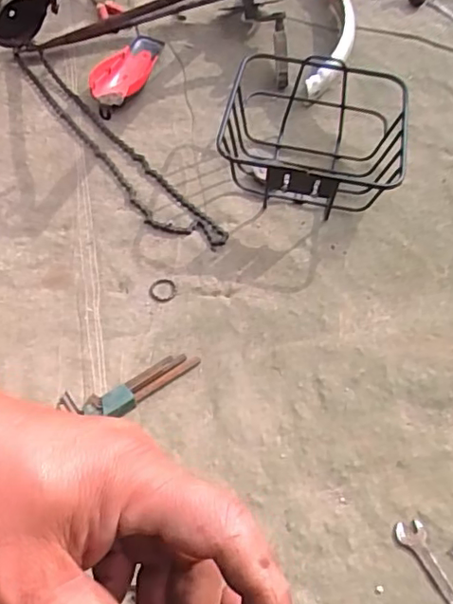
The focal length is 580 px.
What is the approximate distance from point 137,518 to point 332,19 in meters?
1.08

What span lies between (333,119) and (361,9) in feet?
1.02

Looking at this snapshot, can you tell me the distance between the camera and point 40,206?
878mm

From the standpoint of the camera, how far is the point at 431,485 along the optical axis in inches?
27.06

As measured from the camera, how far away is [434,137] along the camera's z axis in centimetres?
94.5

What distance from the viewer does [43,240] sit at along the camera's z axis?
842 millimetres

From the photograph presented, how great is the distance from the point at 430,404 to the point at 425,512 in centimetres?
13.3

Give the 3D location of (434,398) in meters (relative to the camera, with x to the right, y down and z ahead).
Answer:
(0.264, 0.122, 0.739)

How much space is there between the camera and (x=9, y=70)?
1.02 meters

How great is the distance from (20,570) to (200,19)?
1.08m

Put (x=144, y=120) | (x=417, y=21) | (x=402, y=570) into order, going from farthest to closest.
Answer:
(x=417, y=21)
(x=144, y=120)
(x=402, y=570)

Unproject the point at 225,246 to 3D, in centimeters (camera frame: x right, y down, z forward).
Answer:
(-0.2, -8.1, 84.1)

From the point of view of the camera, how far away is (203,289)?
80.4 cm

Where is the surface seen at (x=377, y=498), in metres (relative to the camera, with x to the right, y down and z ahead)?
(0.176, 0.229, 0.680)

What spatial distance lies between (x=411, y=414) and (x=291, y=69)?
0.56 m

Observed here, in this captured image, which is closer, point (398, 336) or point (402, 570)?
point (402, 570)

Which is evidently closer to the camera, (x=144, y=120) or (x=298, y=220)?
(x=298, y=220)

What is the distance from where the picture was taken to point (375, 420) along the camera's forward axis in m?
0.72

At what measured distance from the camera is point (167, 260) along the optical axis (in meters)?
0.83

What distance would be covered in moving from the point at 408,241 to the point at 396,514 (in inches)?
15.27

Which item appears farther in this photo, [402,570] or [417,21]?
[417,21]

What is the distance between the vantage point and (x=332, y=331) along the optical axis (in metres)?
0.78

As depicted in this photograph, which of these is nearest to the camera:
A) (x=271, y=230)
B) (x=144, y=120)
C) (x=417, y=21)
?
(x=271, y=230)
